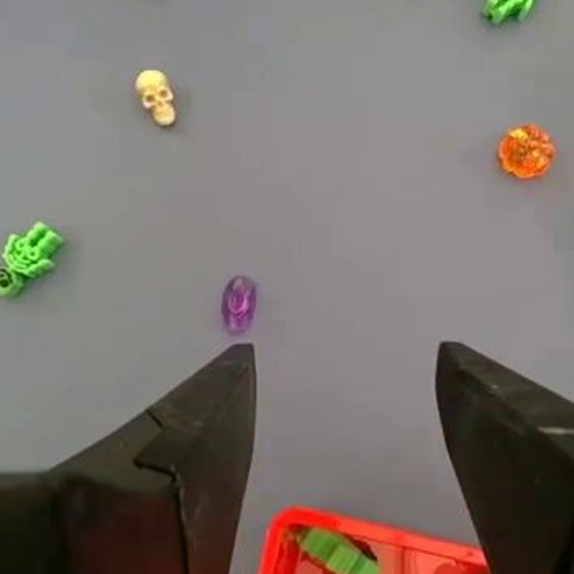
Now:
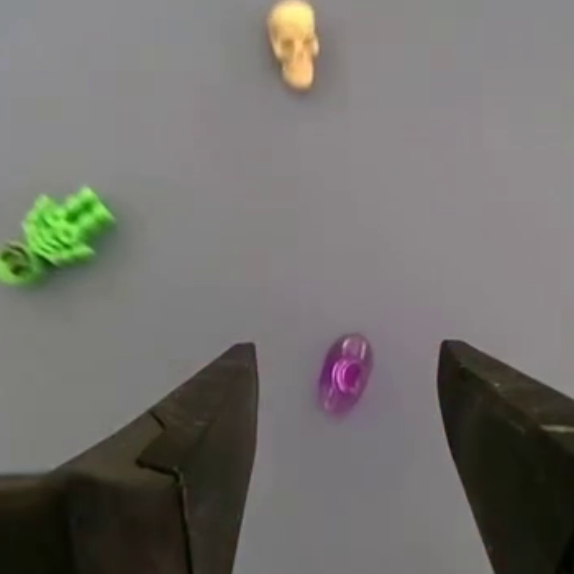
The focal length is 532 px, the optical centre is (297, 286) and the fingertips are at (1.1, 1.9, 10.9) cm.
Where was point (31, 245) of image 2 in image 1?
[11, 266]
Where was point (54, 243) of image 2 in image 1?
[25, 261]
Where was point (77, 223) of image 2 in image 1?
[37, 245]
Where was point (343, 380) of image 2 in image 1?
[236, 306]
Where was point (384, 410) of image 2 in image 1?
[275, 323]
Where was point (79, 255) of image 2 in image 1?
[42, 266]
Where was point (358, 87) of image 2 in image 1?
[207, 115]
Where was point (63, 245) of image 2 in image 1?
[30, 261]
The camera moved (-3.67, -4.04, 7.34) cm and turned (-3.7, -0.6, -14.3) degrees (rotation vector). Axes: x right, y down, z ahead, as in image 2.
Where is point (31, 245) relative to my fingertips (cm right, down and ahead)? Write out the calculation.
In image 1: (11, 266)
Lens distortion: small
Corrected for the turn = (11, 266) rotated by (3.7, 0.6, 14.3) degrees = (34, 162)
Parallax in y = 162 - 245 = -83 px
Pixels from centre = 162 - 286 = -124 px
Depth = (focal length * move down - pixels from centre * move ahead) / parallax = (532 * (-4.04) - (-124) * 7.34) / (-83) = (-2149.28 - (-910.16)) / (-83) = -1239.12 / (-83) = 14.9 cm
Right of the camera = (x - centre x) * depth / focal length = (31 - 297) * 14.9 / 532 = -7.5 cm
Down from the camera = (y - centre y) * depth / focal length = (245 - 286) * 14.9 / 532 = -1.1 cm
From the fingertips = (right, down, depth) - fingertips = (-7.5, -1.1, 14.9) - (1.1, 1.9, 10.9) = (-8.6, -3.0, 4.0) cm
Between the fingers? no
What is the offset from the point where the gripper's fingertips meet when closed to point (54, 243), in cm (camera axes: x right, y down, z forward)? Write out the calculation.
In image 1: (25, 261)
Lens distortion: small
Corrected for the turn = (25, 261) rotated by (3.7, 0.6, 14.3) degrees = (48, 161)
Parallax in y = 161 - 243 = -82 px
Pixels from centre = 161 - 286 = -125 px
Depth = (focal length * move down - pixels from centre * move ahead) / parallax = (532 * (-4.04) - (-125) * 7.34) / (-82) = (-2149.28 - (-917.5)) / (-82) = -1231.78 / (-82) = 15.0 cm
Right of the camera = (x - centre x) * depth / focal length = (54 - 297) * 15.0 / 532 = -6.9 cm
Down from the camera = (y - centre y) * depth / focal length = (243 - 286) * 15.0 / 532 = -1.2 cm
From the fingertips = (right, down, depth) - fingertips = (-6.9, -1.2, 15.0) - (1.1, 1.9, 10.9) = (-8.0, -3.1, 4.1) cm
Between the fingers? no
